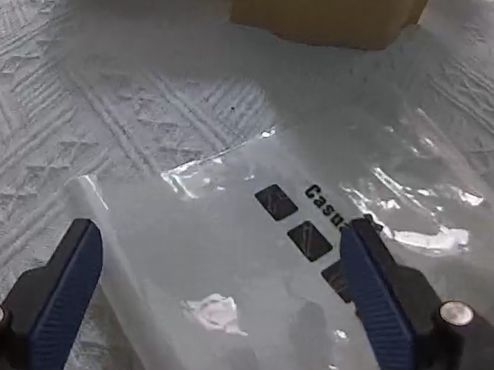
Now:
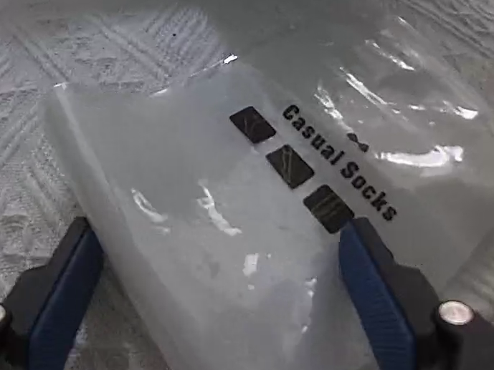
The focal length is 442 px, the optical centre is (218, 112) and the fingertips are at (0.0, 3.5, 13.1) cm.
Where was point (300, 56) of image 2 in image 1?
[326, 138]
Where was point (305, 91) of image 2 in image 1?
[327, 172]
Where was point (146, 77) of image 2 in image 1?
[204, 147]
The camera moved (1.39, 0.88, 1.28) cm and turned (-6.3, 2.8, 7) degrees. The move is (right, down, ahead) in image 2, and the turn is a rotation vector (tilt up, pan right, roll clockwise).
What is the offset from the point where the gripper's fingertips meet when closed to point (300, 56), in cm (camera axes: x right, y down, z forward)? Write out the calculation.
Same point in image 1: (326, 138)
Lens distortion: too large to triangulate
Depth by eye: about 17.4 cm
Right of the camera = (x - centre x) * depth / focal length = (300 - 218) * 17.4 / 442 = 3.2 cm
Down from the camera = (y - centre y) * depth / focal length = (56 - 112) * 17.4 / 442 = -2.2 cm
Offset = (right, down, depth) - fingertips = (3.2, -2.2, 17.4) - (0.0, 3.5, 13.1) = (3.2, -5.7, 4.3) cm
Would closing now pinch that exact spot? no
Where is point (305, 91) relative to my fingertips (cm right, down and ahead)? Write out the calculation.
Same point in image 1: (327, 172)
Lens distortion: too large to triangulate
Depth by eye: about 16.1 cm
Right of the camera = (x - centre x) * depth / focal length = (305 - 218) * 16.1 / 442 = 3.2 cm
Down from the camera = (y - centre y) * depth / focal length = (91 - 112) * 16.1 / 442 = -0.8 cm
Offset = (right, down, depth) - fingertips = (3.2, -0.8, 16.1) - (0.0, 3.5, 13.1) = (3.2, -4.3, 3.0) cm
Would closing now pinch that exact spot? no
